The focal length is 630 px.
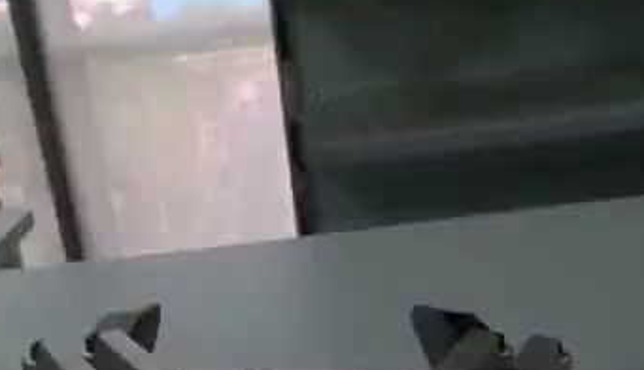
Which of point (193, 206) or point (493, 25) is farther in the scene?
point (193, 206)

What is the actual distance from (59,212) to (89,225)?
0.097 metres

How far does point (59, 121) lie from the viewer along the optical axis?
1717mm

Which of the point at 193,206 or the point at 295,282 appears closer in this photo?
the point at 295,282

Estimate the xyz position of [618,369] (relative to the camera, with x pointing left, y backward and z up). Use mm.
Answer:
(-172, -390, -108)

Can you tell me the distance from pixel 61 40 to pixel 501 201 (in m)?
1.237

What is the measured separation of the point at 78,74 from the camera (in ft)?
5.491

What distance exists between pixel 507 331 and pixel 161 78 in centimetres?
142.7

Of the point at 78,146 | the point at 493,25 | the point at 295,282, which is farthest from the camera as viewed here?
the point at 78,146

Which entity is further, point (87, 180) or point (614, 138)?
point (87, 180)

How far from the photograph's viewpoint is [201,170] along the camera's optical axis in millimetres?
1767

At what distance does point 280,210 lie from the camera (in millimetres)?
1803

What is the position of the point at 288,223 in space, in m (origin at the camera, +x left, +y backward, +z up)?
(0.104, -1.814, -0.111)

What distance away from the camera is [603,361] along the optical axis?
0.396 metres

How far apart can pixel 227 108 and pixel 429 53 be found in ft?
1.860

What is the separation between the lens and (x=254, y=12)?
5.335 ft

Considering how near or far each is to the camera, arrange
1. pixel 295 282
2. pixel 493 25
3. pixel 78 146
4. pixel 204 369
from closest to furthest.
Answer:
1. pixel 204 369
2. pixel 295 282
3. pixel 493 25
4. pixel 78 146

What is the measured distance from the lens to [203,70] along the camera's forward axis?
1676 mm

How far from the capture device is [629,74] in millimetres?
1399

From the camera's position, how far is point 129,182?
1.778 m

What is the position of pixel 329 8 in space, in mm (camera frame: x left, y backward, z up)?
(-14, -1441, 409)

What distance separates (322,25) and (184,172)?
610 millimetres

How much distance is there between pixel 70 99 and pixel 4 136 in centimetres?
24.6
